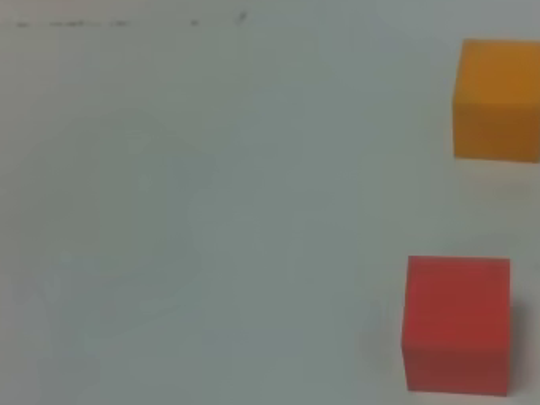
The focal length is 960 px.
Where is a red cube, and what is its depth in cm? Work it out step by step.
Position in the image: (458, 323)
Endpoints: (454, 392), (460, 257)
Size in the image = √((460 − 454)² + (392 − 257)²) = 135 px
Real size ≈ 5.4 cm
Depth = focal length × real size / size in the image = 960 × 5.4 / 135 = 38.4 cm
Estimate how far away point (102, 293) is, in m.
0.44
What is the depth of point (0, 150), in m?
0.51
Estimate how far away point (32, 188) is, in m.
0.49
